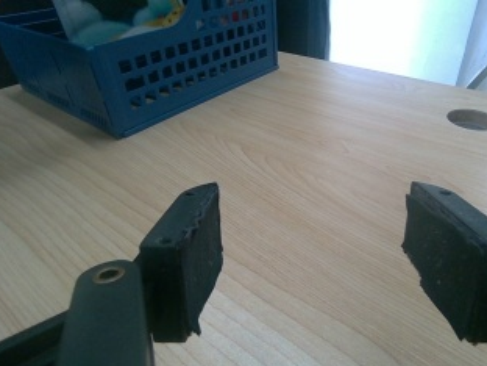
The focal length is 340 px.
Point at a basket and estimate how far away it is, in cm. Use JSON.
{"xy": [172, 71], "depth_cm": 36.3}
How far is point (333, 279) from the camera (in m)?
0.199
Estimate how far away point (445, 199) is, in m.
0.090
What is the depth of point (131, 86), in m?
0.337
